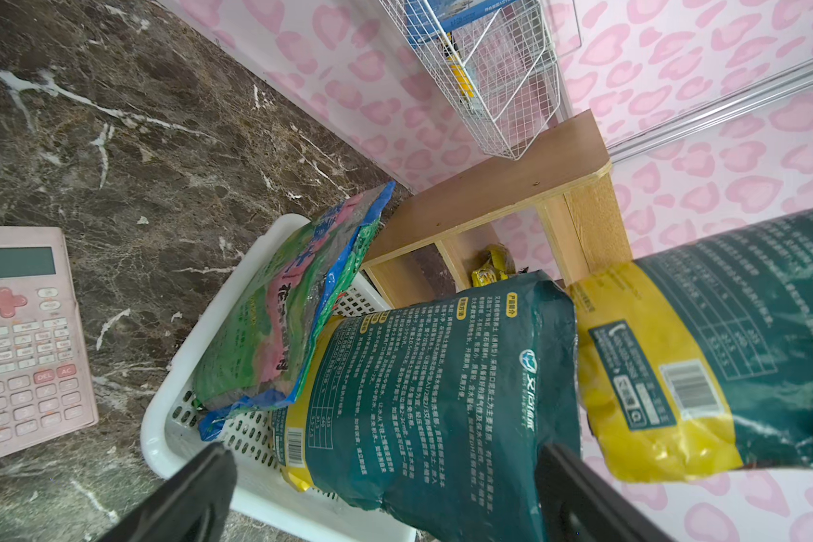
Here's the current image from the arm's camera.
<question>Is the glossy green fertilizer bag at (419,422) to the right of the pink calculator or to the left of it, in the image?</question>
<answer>Right.</answer>
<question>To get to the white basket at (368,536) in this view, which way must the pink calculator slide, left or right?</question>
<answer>Right.</answer>
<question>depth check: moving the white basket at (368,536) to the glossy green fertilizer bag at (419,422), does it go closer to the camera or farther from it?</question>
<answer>Closer.</answer>
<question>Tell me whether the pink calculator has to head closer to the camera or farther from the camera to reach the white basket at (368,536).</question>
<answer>Farther.</answer>
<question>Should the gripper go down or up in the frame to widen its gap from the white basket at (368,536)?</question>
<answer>Up.</answer>
